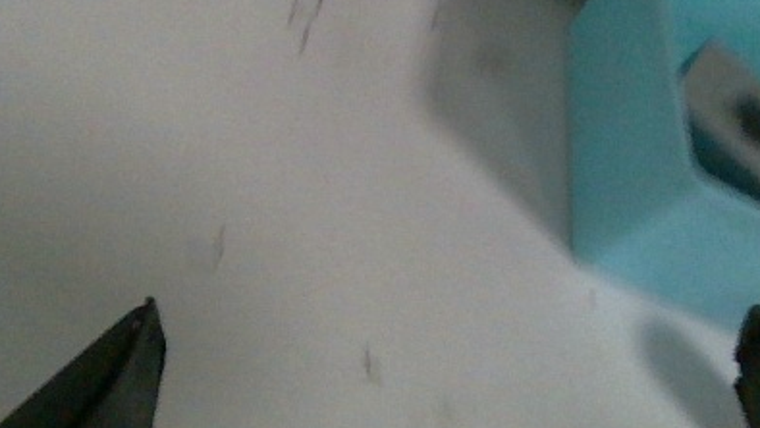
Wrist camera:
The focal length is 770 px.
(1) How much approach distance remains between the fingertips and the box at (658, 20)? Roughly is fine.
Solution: 14 inches
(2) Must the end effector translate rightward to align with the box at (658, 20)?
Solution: yes
